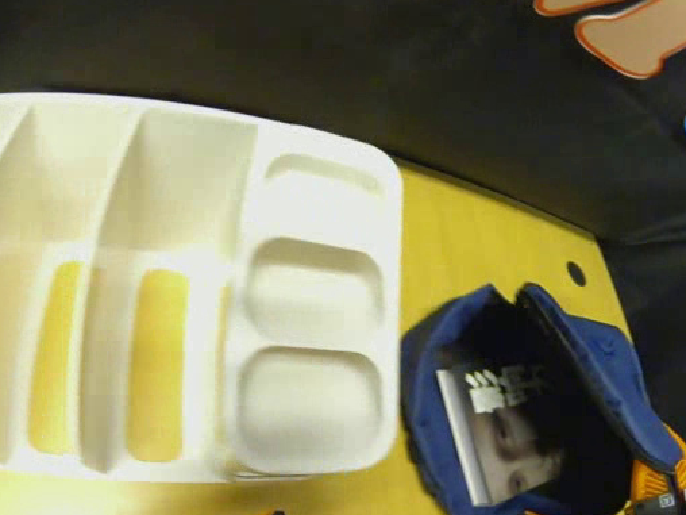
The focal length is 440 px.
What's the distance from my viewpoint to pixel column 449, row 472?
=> 34.2cm
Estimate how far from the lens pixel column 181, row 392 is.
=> 33.3cm
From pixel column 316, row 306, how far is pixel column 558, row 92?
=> 38.9cm
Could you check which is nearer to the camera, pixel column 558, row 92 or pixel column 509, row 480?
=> pixel column 509, row 480
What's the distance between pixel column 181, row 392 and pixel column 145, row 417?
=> 4.0cm
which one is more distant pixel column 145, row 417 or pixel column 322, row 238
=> pixel column 145, row 417
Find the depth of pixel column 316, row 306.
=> 25.4cm
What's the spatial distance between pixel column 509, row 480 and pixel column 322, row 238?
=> 31.7cm
